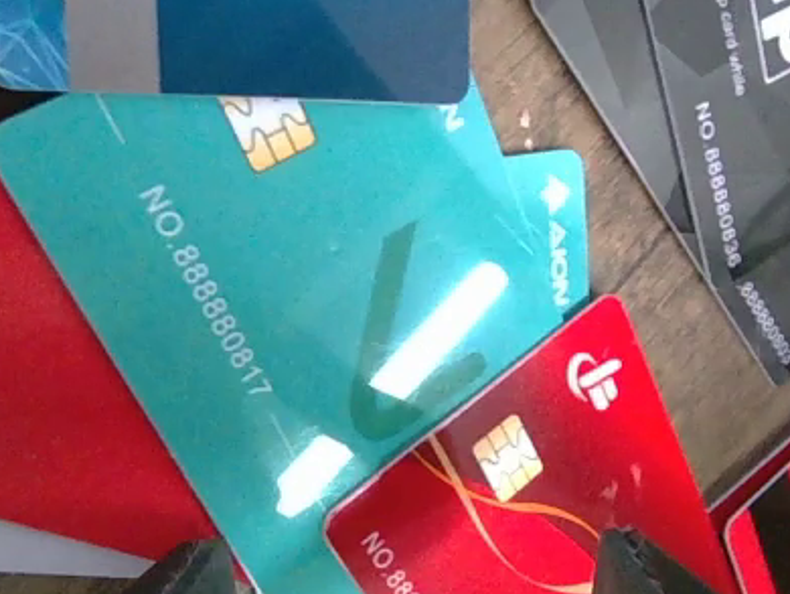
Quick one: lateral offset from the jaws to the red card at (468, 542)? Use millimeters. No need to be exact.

Right 7 millimetres.

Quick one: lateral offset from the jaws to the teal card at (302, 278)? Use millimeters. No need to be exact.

Left 13 millimetres.

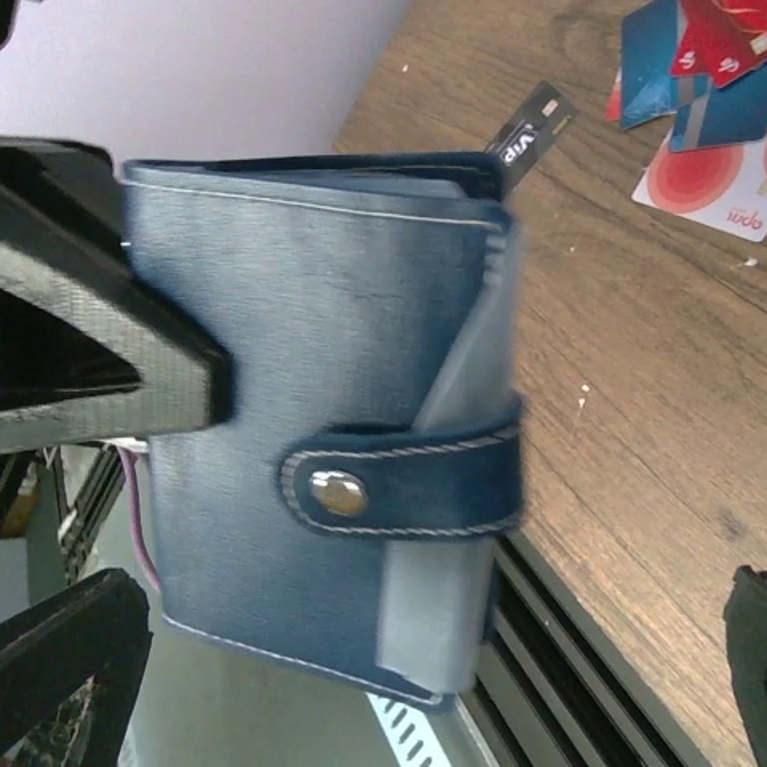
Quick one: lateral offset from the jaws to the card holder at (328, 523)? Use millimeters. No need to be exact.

Left 21 millimetres.

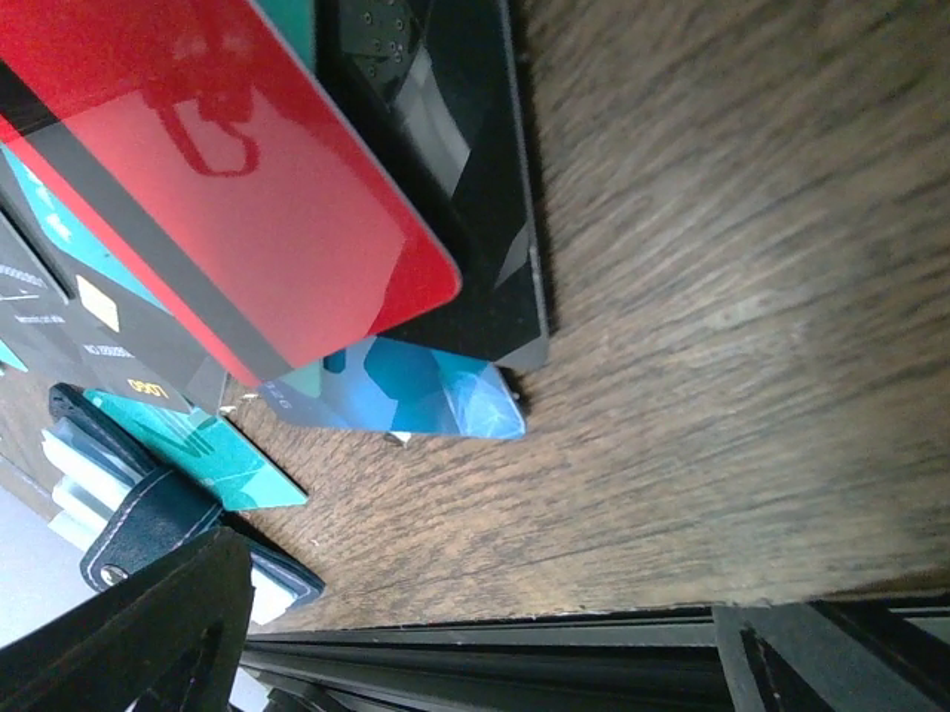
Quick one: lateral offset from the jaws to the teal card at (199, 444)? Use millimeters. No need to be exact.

Left 70 millimetres.

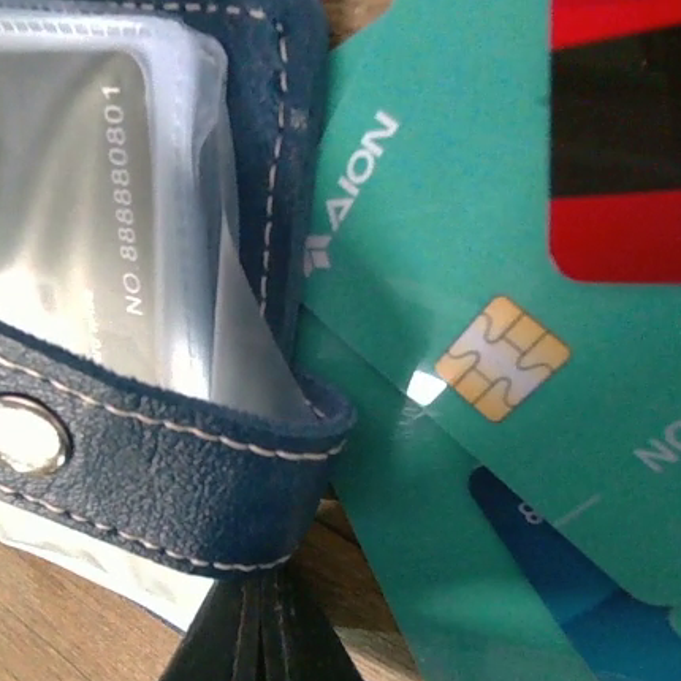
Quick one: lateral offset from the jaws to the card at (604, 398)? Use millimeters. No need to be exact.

Right 30 millimetres.

